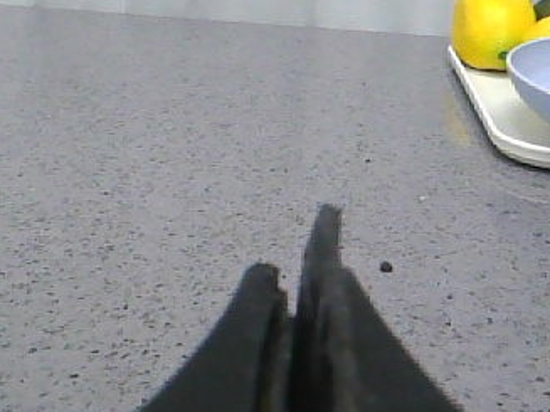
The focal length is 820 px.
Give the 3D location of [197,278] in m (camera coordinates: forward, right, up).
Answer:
(0.332, -0.031, -0.028)

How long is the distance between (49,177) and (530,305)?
240 millimetres

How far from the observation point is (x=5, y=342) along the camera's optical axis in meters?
0.289

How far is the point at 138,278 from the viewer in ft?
1.085

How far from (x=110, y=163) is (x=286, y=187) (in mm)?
96

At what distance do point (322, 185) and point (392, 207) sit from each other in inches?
1.61

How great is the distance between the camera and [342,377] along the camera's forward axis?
0.292ft

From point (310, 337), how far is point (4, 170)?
0.345 m

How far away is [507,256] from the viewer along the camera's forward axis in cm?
35.5

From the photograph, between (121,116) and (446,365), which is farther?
(121,116)

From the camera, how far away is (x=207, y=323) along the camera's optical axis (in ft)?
0.991

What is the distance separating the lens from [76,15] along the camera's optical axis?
0.761 m

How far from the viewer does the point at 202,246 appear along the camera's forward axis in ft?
1.167

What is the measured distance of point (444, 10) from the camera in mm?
758

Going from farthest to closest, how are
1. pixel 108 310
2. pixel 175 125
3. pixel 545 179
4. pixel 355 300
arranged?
pixel 175 125 → pixel 545 179 → pixel 108 310 → pixel 355 300

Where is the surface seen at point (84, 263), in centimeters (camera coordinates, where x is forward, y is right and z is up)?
(34.0, -7.7, -2.3)

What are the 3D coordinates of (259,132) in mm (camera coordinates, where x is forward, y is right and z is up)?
(492, -9, 44)

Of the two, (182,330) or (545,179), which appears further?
(545,179)

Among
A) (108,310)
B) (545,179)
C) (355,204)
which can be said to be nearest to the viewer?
(108,310)

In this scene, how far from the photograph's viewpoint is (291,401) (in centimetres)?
11.2

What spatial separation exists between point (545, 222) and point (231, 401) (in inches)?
13.16

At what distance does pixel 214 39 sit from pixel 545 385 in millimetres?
497

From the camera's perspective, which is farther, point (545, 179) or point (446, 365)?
point (545, 179)
